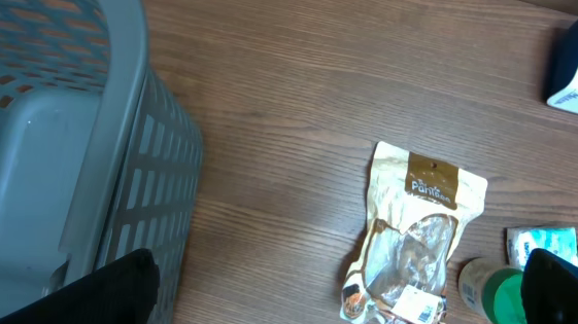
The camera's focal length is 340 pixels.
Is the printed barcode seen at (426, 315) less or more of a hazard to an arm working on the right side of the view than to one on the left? More.
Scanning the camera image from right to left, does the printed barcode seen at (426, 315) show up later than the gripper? No.
